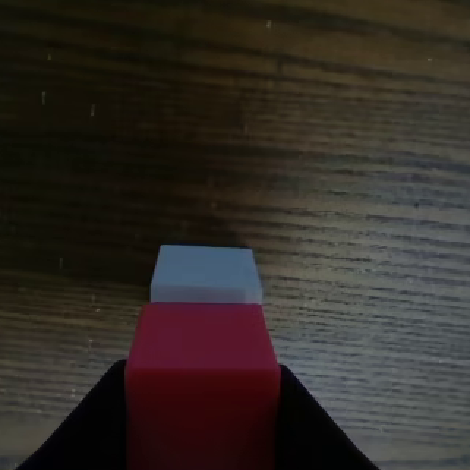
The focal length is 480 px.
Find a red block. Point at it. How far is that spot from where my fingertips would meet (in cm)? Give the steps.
Where the fingertips would meet: at (197, 392), depth ≈ 9.7 cm
Red block: at (202, 369), depth ≈ 7.8 cm
Ahead = object depth − fingertip depth = 7.8 − 9.7 = -1.9 cm
Right of the fingertips ≈ 0.1 cm
Down from the fingertips ≈ -1.1 cm
Straight-line distance = √(ahead² + right² + down²) = √((-1.9)² + 0.1² + (-1.1)²) = 2.2 cm
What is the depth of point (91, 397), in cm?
8.0
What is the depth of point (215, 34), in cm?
11.9
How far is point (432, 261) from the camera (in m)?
0.135
